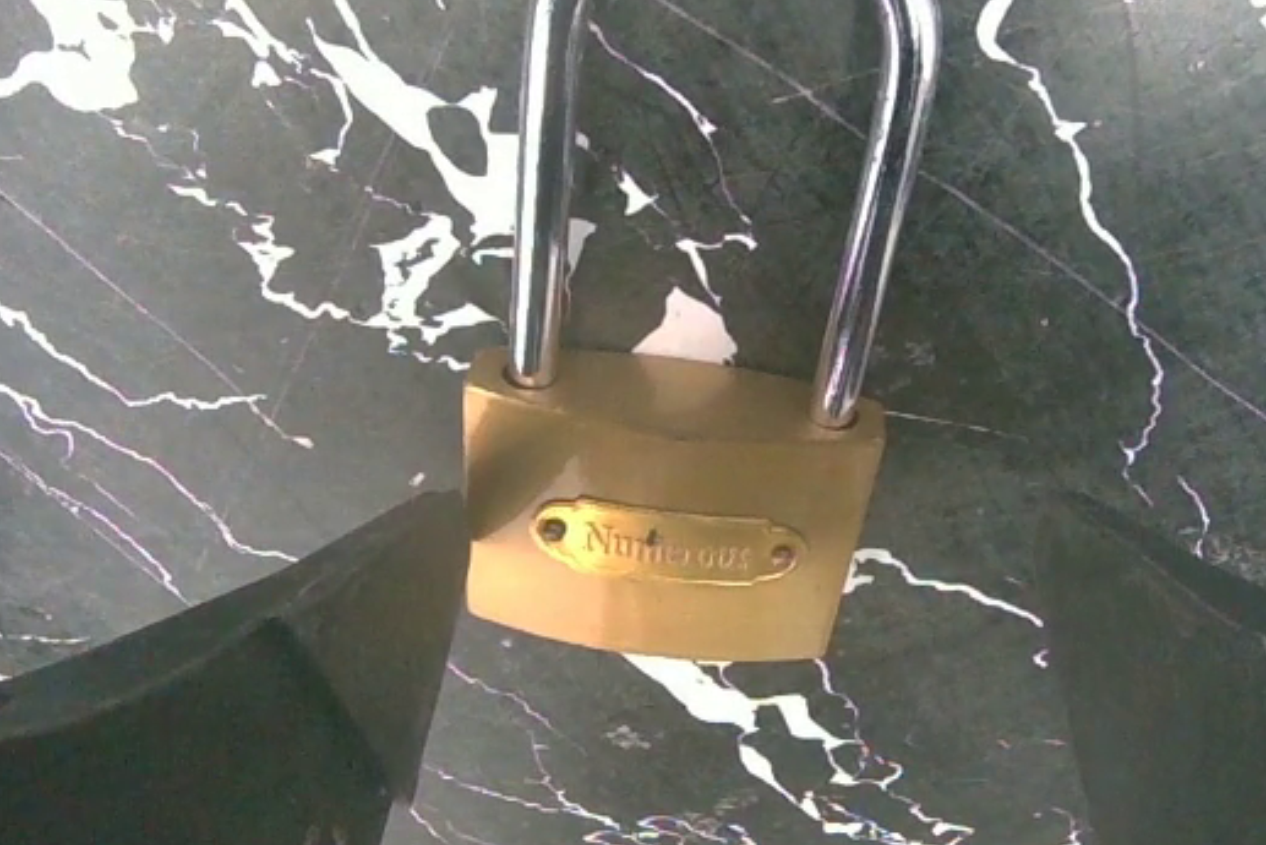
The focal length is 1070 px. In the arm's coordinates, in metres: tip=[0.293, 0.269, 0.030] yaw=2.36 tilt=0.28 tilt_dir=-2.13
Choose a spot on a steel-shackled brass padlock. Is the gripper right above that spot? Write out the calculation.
Steel-shackled brass padlock: pixel (672, 478)
Going straight down, the gripper lands at: (707, 503)
Error right in the picture ≈ -0.004 m
Error up in the picture ≈ 0.007 m
Picture right, in the arm's axes = (cos(yaw), sin(yaw)) = (cos(2.36), sin(2.36)) = (-0.710, 0.704)
Picture up, in the arm's axes = (-sin(yaw), cos(yaw)) = (-0.704, -0.710)
Move = error right × picture right + error up × picture up = -0.004 × (-0.710, 0.704) + 0.007 × (-0.704, -0.710) = (-0.002, -0.008) m
Target = tip + move = (0.293, 0.269) + (-0.002, -0.008) = (0.291, 0.261) m
Distance to move = √((-0.002)² + (-0.008)²) = 0.008 m
Lined up (within 0.02 m)? 0.008 < 0.02, so yes
